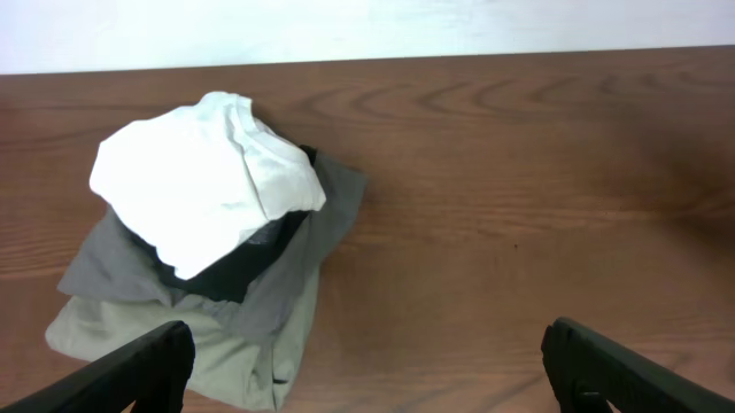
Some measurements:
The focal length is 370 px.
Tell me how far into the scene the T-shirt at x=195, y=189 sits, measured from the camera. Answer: approx. 37.4 centimetres
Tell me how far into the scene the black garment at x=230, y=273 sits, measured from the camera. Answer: approx. 38.5 centimetres
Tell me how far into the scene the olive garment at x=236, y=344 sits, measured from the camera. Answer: approx. 40.3 centimetres
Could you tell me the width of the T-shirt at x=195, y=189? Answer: approx. 17.8 centimetres
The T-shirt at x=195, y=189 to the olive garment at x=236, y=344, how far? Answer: approx. 17.2 centimetres
